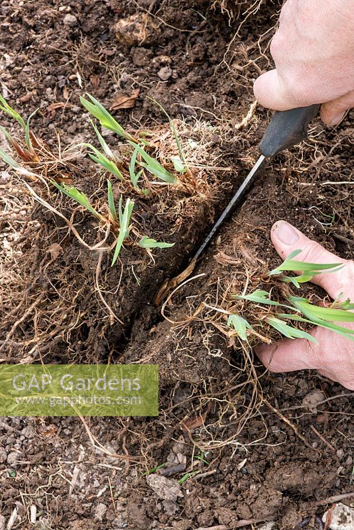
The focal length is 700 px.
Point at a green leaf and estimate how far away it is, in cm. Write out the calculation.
Position in the image: (304, 266)
Edges: (271, 270), (341, 267)
Size in pixels = √((341 - 271)² + (270 - 267)²) = 70 px
Real size ≈ 6.3 cm
Depth = focal length · real size / size in pixels = 700 · 6.3 / 70 = 63.0 cm
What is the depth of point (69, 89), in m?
0.815
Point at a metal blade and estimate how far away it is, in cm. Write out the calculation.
Position in the image: (233, 202)
Edges: (192, 260), (265, 157)
Size in pixels = √((265 - 192)² + (260 - 157)²) = 126 px
Real size ≈ 13.1 cm
Depth = focal length · real size / size in pixels = 700 · 13.1 / 126 = 72.8 cm
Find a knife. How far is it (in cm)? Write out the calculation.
Position in the image: (268, 148)
Edges: (191, 261), (311, 105)
Size in pixels = √((311 - 191)² + (261 - 105)²) = 197 px
Real size ≈ 18.2 cm
Depth = focal length · real size / size in pixels = 700 · 18.2 / 197 = 64.7 cm
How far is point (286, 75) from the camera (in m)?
0.616
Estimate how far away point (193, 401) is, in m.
0.748
